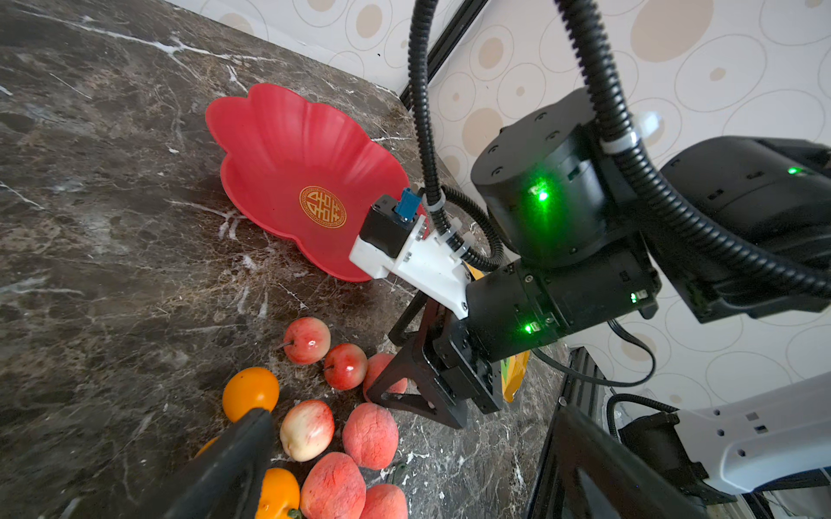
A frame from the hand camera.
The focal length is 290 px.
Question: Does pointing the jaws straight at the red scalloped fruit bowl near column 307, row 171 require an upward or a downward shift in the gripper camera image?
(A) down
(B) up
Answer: (B) up

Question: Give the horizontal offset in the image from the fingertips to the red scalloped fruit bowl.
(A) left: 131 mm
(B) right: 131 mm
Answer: (A) left: 131 mm

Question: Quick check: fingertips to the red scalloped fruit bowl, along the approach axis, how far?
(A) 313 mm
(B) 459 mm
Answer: (A) 313 mm

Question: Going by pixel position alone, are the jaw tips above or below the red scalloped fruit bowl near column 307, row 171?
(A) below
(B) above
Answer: (A) below

